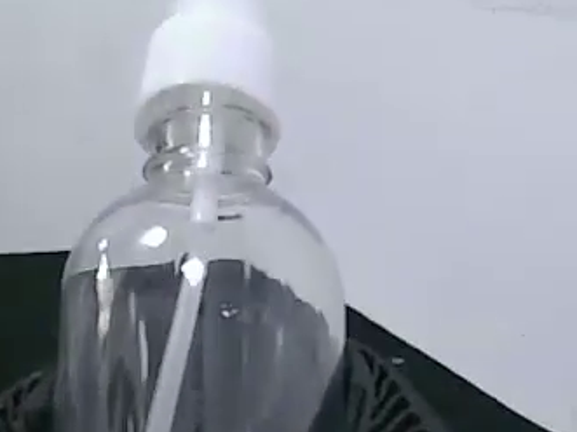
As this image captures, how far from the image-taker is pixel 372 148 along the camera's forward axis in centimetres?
55.7

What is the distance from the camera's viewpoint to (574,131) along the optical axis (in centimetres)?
45.5

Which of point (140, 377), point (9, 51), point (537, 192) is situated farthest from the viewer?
point (9, 51)

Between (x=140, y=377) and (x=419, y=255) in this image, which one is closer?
(x=140, y=377)

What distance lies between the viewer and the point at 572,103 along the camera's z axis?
1.493ft

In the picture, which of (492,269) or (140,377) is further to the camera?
(492,269)

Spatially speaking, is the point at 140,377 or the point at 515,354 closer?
the point at 140,377

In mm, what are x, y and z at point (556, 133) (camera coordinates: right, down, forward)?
(150, -46, 461)

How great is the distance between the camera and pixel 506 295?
48.6 centimetres

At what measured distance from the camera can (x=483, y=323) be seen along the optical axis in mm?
496

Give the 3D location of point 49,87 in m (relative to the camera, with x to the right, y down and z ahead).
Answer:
(-0.268, -0.144, 0.882)

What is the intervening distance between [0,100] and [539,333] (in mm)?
735

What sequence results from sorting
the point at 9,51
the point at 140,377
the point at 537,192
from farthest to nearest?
the point at 9,51 → the point at 537,192 → the point at 140,377

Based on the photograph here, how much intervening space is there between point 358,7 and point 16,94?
52.8cm

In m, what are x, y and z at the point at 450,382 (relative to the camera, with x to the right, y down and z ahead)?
(0.089, 0.092, 0.441)

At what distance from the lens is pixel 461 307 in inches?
20.01

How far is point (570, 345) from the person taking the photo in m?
0.46

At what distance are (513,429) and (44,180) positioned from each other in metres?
0.65

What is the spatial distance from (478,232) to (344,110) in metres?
0.14

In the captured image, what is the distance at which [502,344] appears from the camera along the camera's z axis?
48.7cm

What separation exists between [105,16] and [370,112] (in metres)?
0.36

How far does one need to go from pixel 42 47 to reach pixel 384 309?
54.0cm

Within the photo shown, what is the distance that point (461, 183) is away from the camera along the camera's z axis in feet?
1.66
